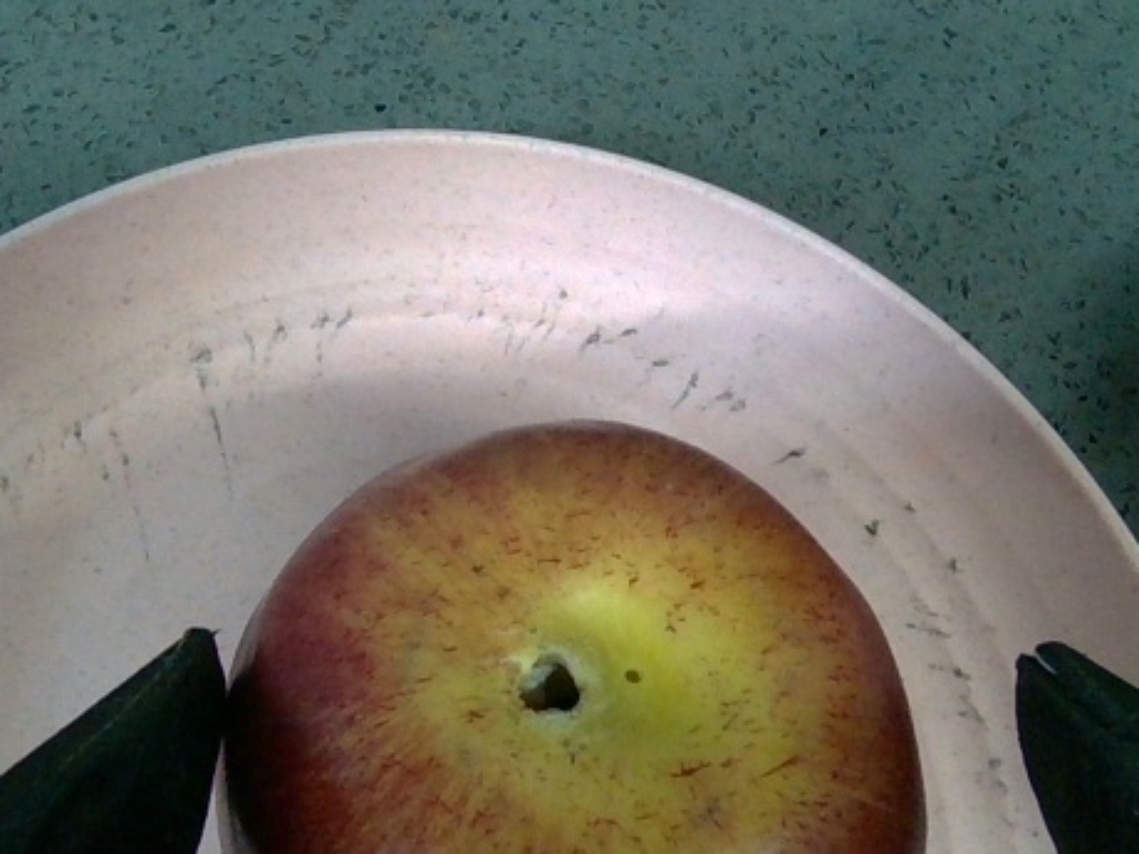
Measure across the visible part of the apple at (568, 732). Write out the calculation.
True size ≈ 6.5 cm
Opposite edges: (229, 732), (912, 732)
Size in the image = 912 − 229 = 683 px
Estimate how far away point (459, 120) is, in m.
0.205
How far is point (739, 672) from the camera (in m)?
0.088
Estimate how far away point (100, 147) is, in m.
0.195
